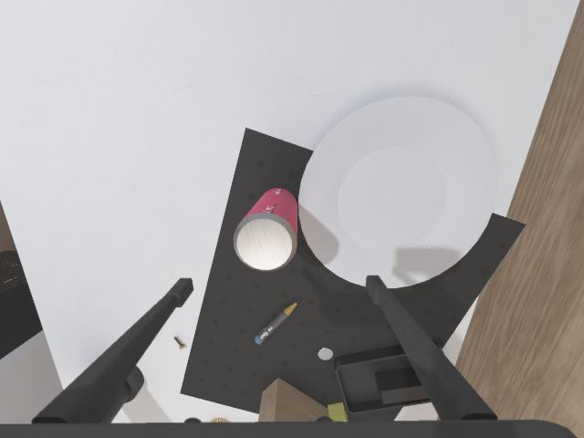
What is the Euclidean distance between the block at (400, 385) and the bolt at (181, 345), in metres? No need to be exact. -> Around 0.37 m
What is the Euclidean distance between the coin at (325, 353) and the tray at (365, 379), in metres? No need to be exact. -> Around 0.09 m
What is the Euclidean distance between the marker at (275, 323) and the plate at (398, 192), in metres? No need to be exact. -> Around 0.27 m
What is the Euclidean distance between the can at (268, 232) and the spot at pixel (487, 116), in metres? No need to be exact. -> Around 0.30 m
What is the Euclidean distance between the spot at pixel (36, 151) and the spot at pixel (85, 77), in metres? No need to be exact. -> Around 0.13 m
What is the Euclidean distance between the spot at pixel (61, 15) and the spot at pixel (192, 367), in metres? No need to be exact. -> Around 0.52 m
